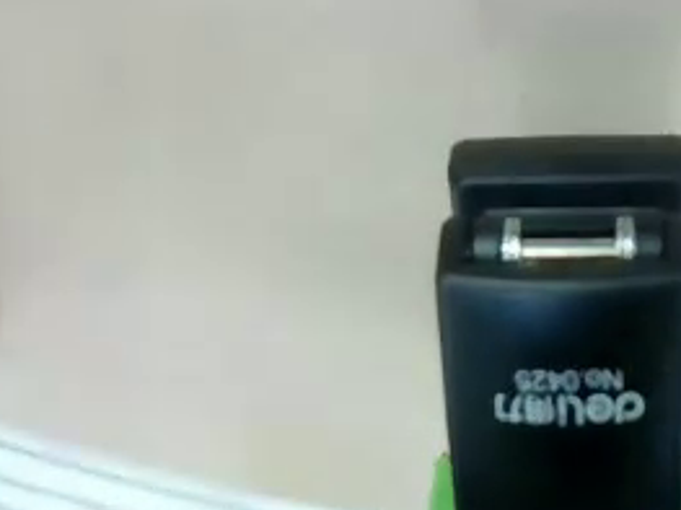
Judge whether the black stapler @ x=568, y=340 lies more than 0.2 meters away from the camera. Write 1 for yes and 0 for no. 0
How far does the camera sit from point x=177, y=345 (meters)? 0.274 meters
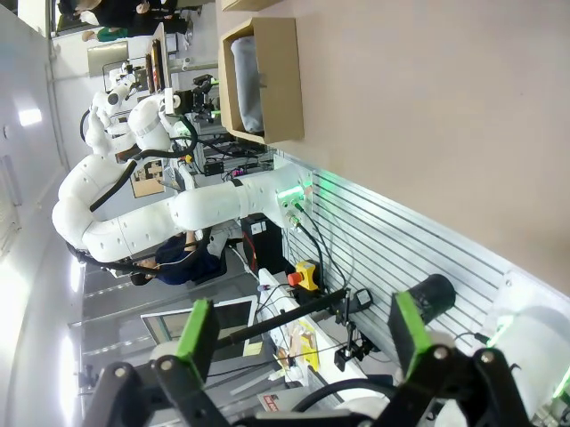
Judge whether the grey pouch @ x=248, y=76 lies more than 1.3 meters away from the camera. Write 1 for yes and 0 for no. 0
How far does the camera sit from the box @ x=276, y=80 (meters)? 0.554 meters
